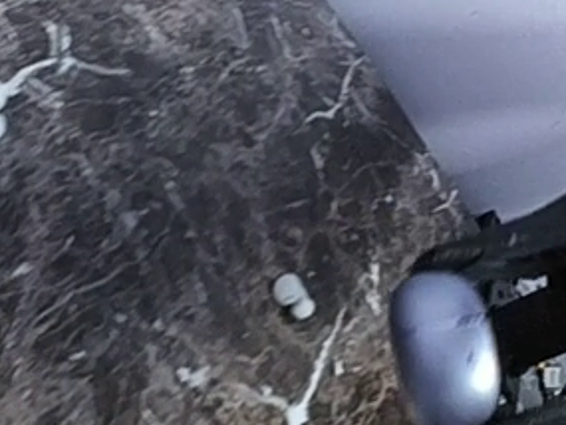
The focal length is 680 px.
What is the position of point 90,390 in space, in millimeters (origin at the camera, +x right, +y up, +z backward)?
(-77, -70, -257)

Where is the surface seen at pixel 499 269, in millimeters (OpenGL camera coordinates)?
(60, -16, -182)

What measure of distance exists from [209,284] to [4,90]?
138 millimetres

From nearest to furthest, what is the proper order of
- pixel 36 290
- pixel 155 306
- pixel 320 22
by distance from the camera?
pixel 36 290 → pixel 155 306 → pixel 320 22

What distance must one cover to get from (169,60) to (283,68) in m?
0.132

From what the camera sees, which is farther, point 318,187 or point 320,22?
point 320,22

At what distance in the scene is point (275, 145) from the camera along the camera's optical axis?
45.3 centimetres

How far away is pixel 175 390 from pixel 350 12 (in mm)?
552

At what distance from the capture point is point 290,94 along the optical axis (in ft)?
1.664

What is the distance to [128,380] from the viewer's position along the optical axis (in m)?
0.274

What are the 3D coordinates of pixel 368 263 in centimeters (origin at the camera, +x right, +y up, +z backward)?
(6.0, -3.6, -47.7)

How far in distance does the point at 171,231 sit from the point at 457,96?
0.488 metres

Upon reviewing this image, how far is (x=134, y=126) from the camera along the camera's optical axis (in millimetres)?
350

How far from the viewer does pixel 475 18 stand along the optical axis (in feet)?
2.269

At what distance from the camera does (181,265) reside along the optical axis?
333 millimetres

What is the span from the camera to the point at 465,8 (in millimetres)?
691

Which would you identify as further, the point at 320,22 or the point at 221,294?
the point at 320,22

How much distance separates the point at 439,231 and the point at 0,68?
0.429 m

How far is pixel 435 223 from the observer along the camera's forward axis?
612 millimetres

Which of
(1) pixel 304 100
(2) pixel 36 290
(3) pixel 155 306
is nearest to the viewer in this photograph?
(2) pixel 36 290

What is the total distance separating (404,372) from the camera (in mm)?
168

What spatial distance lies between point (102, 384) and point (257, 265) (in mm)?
137
